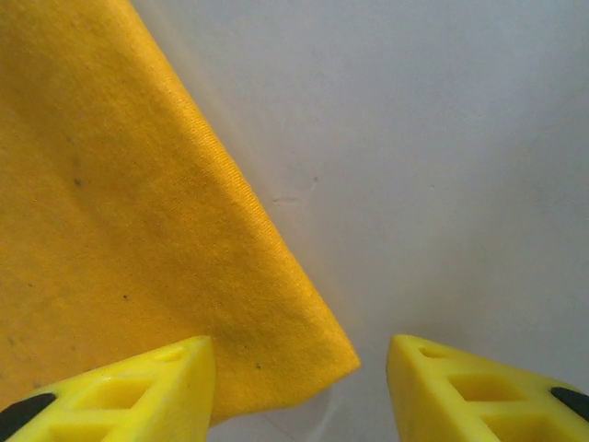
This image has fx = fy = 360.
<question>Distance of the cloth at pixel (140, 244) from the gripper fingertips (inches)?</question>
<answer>2.1</answer>
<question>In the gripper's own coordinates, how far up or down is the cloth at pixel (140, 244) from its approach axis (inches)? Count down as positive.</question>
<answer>-0.9</answer>
